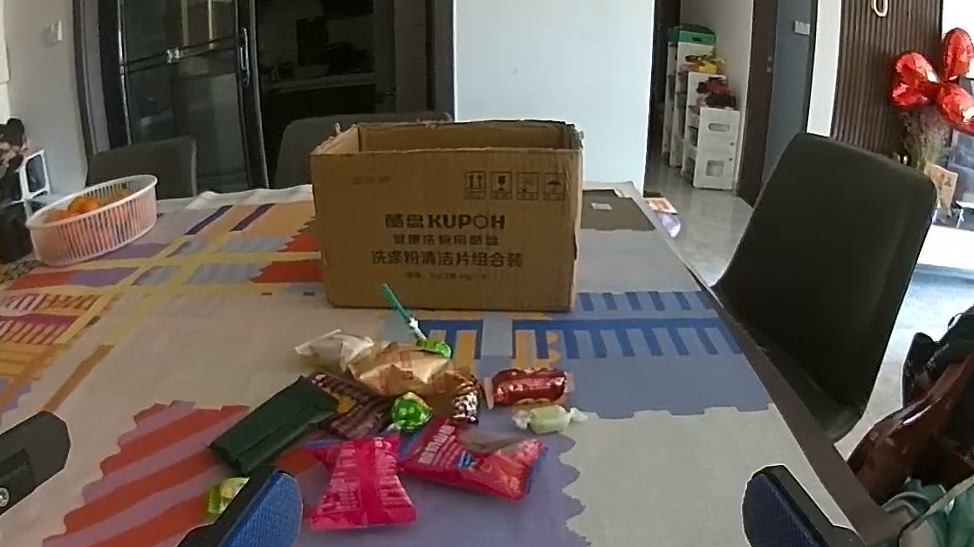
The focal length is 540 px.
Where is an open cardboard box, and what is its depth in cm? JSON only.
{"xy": [448, 223], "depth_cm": 44.4}
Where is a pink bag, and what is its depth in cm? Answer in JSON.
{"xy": [360, 481], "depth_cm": 26.5}
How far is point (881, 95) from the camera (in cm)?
209.3
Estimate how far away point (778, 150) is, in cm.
329.1
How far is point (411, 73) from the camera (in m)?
1.625
